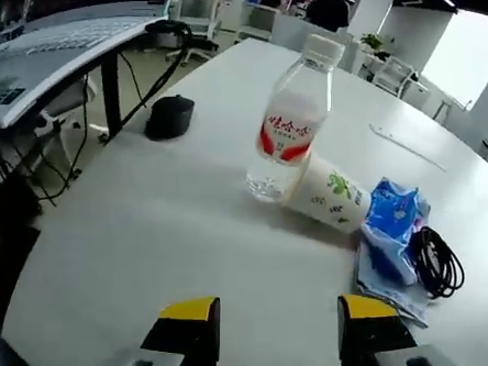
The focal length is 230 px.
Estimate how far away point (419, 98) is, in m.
2.879
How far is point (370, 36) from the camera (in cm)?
285.1
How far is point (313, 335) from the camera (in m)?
0.174
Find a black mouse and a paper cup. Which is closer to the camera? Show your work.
Black mouse: pixel (170, 113), depth ≈ 25.9 cm
Paper cup: pixel (322, 193), depth ≈ 21.6 cm
Depths: 21.6 < 25.9
Answer: paper cup
